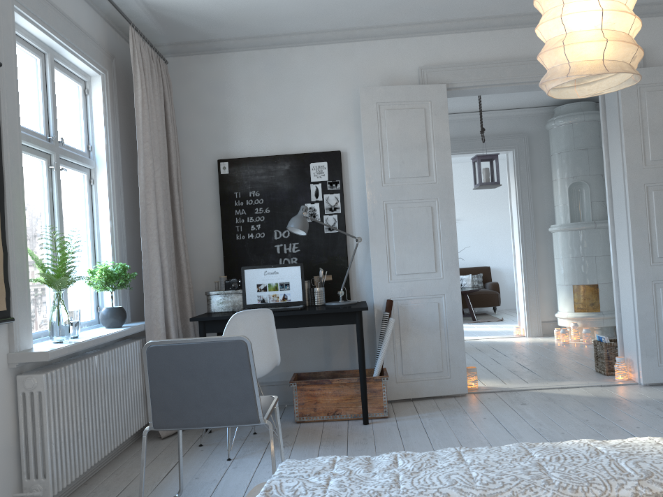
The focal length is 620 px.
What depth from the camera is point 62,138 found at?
136 inches

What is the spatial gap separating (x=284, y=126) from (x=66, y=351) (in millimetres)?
2582

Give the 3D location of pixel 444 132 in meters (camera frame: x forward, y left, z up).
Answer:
(4.68, -0.85, 0.87)

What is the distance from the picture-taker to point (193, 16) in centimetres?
428

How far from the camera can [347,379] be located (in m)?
4.11

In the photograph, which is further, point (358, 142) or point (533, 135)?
point (533, 135)

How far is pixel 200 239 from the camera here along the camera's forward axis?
15.7 ft

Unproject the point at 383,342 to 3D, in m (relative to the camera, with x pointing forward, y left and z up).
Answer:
(4.31, -0.36, -0.66)

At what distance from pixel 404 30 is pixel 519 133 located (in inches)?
139

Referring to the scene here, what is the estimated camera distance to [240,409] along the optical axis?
242cm

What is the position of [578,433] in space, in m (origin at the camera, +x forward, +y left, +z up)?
(3.52, -1.40, -1.05)

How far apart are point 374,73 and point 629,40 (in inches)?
115

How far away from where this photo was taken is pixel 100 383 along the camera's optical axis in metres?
3.28

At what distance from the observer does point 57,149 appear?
11.2 feet

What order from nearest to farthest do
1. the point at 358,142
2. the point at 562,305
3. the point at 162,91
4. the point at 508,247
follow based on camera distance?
the point at 162,91 < the point at 358,142 < the point at 562,305 < the point at 508,247

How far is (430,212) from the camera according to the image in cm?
464

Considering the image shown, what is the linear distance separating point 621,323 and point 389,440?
7.98 feet

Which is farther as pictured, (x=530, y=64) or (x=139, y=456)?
(x=530, y=64)

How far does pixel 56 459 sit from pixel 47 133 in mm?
1728

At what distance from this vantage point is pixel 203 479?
3.12 m

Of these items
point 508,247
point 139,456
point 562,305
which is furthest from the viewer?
point 508,247

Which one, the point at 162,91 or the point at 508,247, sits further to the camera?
the point at 508,247

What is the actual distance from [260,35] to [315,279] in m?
1.90
